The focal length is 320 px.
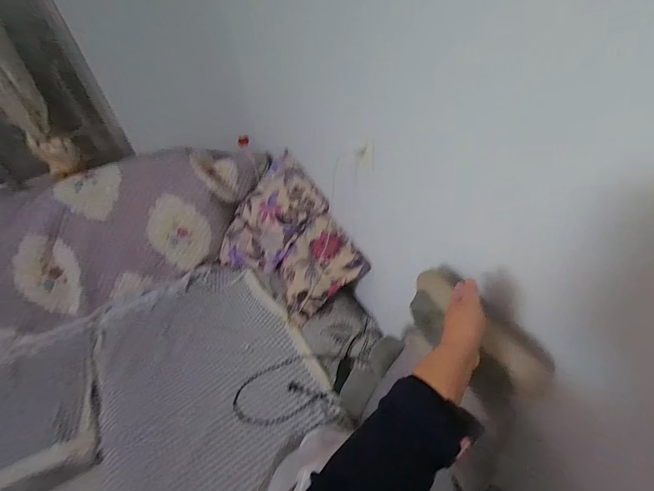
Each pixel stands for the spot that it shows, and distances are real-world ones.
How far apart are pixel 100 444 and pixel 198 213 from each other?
1.064 m

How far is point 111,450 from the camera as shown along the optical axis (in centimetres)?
122.4

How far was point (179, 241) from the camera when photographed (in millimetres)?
1682

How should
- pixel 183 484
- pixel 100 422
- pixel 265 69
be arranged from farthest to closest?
pixel 265 69 > pixel 100 422 > pixel 183 484

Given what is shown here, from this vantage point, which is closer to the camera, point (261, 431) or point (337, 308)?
point (261, 431)

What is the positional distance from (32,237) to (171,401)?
0.882 m

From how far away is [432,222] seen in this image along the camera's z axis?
1087 mm

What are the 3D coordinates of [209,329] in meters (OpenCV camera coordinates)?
(-0.566, 0.406, 1.543)

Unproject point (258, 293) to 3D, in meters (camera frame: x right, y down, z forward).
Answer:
(-0.329, 0.231, 1.531)

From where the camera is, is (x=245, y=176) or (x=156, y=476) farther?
(x=245, y=176)

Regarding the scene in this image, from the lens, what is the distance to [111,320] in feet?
5.549

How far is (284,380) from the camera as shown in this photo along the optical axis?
1232 mm

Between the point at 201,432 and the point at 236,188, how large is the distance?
1.198 m

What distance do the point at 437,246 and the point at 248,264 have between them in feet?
3.026

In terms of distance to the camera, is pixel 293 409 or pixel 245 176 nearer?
pixel 293 409

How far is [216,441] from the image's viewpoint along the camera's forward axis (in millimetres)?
1134

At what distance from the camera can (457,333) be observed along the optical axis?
405 mm

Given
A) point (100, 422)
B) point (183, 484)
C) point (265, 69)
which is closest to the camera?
point (183, 484)

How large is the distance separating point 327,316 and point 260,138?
1.154 meters

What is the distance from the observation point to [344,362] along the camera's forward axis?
126.4 centimetres

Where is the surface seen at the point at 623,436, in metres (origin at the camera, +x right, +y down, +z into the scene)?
(0.544, 0.350, 0.588)

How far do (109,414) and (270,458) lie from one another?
690 mm

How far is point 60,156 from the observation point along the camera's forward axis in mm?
1327
